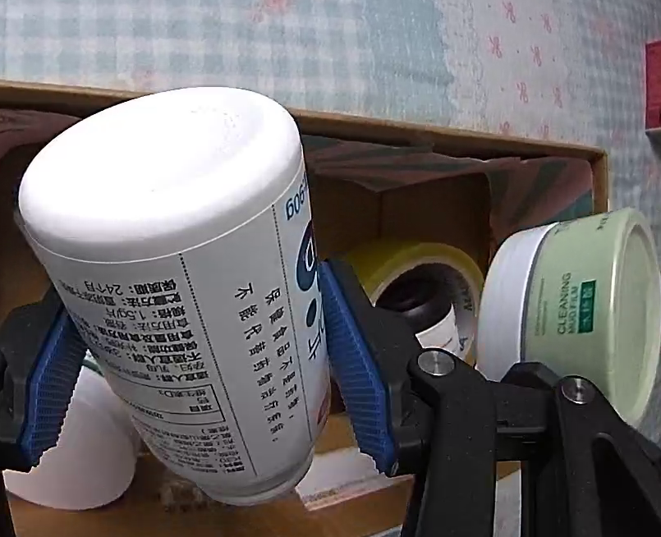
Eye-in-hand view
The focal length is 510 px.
**Question:** Say the depth of the white-lidded jar at (79,464). In cm, please.
**Answer:** Along the camera's viewing axis, the white-lidded jar at (79,464) is 16.8 centimeters out.

**Question:** How far does the camera sit from the yellow tape roll at (415,283) (cm)?
**Answer:** From where the picture was taken, the yellow tape roll at (415,283) is about 26.6 centimeters away.

**Question:** What's the range from the camera to the point at (323,460) (cm)?
**Answer:** Along the camera's viewing axis, the point at (323,460) is 24.2 centimeters out.

**Question:** distance camera the point at (63,52)
In cm, please.
**Answer:** The point at (63,52) appears at a camera distance of 19.7 centimeters.

**Question:** Taking depth into account, what's the distance between the point at (337,197) and the white printed bottle at (185,275) (cm)?
**Answer:** The straight-line distance between the point at (337,197) and the white printed bottle at (185,275) is 21.2 centimeters.

**Question:** How long would a straight line from the white-lidded jar at (79,464) to the point at (433,66) be (cm)?
**Answer:** The segment joining the white-lidded jar at (79,464) and the point at (433,66) has a length of 29.2 centimeters.

**Question:** How far apart are the yellow tape roll at (415,283) and the point at (594,436) in real space, point to point (cm)?
**Answer:** The vector from the yellow tape roll at (415,283) to the point at (594,436) has a length of 19.5 centimeters.

